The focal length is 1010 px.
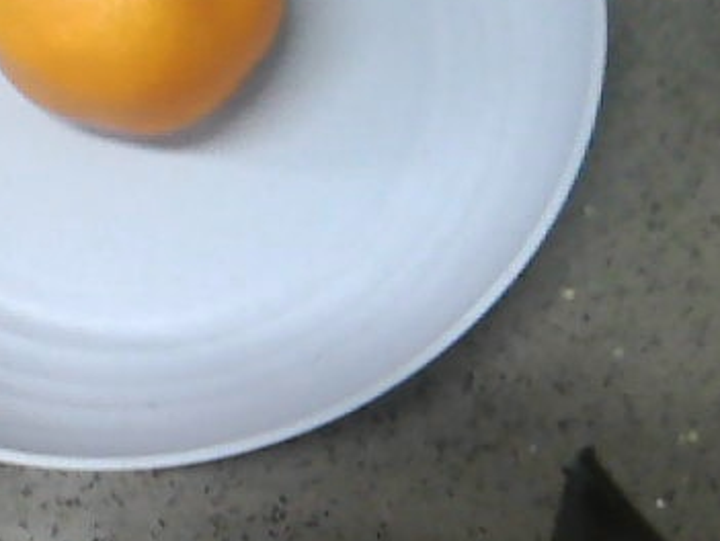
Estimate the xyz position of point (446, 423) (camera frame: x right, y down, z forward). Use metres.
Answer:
(0.020, 0.037, 0.244)

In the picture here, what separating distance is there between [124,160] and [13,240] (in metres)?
0.035

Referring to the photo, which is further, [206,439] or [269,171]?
[269,171]

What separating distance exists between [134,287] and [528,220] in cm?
9.4

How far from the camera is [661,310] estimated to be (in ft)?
0.844

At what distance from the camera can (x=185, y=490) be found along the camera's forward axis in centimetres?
23.5

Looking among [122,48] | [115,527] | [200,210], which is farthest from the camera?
[200,210]

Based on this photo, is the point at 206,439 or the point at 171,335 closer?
the point at 206,439

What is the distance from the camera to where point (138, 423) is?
0.222 m

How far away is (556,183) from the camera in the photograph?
0.232 meters

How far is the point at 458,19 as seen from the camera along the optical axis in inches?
10.53

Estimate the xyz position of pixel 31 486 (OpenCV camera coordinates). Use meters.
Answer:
(-0.078, 0.051, 0.232)

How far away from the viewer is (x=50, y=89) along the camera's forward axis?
0.221 meters

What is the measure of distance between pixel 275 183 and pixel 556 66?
72mm

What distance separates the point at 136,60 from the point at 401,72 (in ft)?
0.259

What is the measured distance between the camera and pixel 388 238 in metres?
0.250

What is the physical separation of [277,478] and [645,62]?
5.68 inches

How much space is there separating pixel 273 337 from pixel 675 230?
0.104 m

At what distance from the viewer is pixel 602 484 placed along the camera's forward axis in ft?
0.795

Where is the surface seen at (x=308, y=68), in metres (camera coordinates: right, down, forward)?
(-0.014, -0.053, 0.266)

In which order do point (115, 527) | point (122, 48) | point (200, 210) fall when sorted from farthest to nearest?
1. point (200, 210)
2. point (115, 527)
3. point (122, 48)

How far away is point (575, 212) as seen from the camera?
10.37 inches
